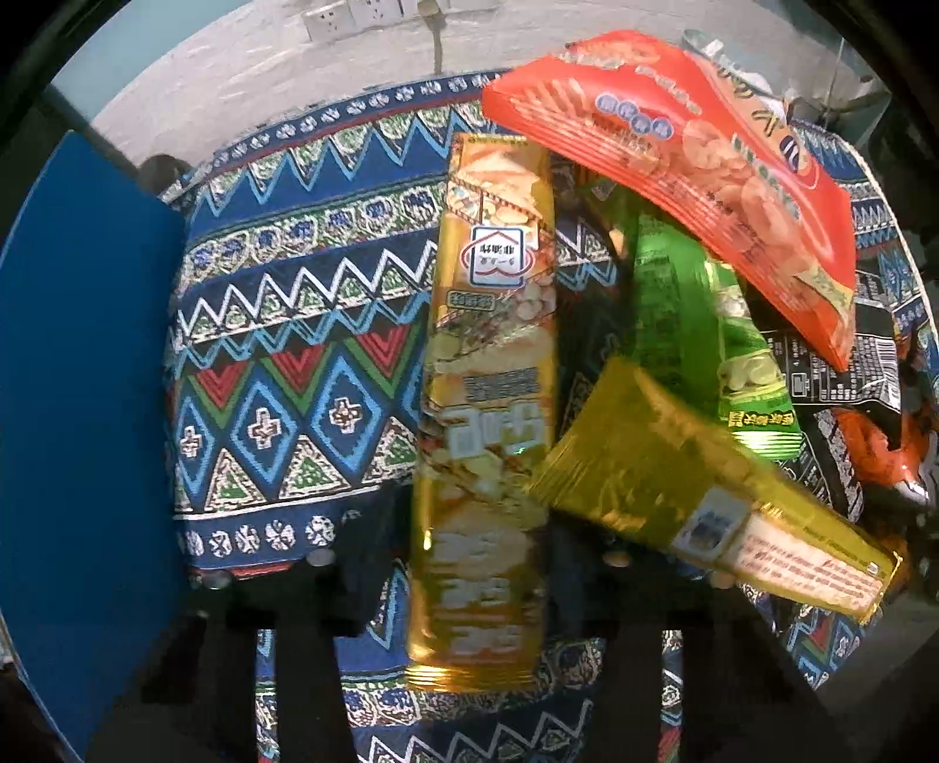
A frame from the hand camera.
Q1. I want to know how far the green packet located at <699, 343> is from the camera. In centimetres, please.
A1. 9.2 cm.

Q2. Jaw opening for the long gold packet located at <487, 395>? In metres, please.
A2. 0.037 m.

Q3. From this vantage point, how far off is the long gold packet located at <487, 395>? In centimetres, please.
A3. 10.0 cm.

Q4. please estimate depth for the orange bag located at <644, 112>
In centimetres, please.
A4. 6.6 cm.

